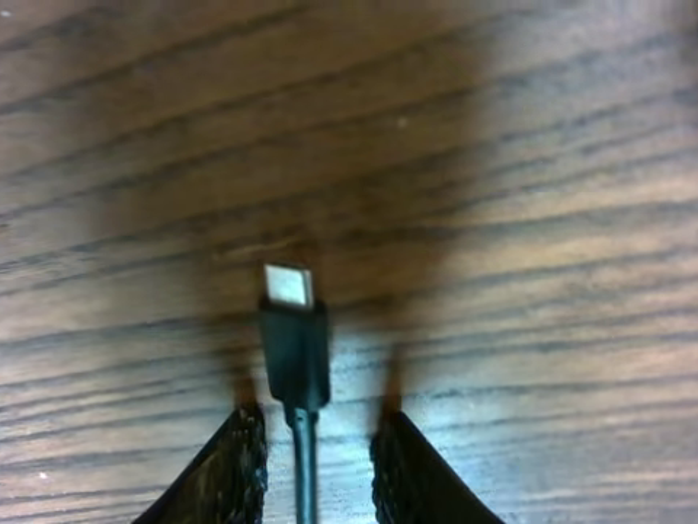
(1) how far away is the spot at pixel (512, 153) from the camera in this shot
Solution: 7.5 centimetres
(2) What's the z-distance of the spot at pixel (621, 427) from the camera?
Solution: 10.0 centimetres
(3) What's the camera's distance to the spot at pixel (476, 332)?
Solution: 8.9 centimetres
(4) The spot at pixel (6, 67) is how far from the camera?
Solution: 6.6 centimetres
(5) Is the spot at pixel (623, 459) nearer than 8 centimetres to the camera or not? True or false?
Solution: false
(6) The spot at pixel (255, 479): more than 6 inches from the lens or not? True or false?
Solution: false
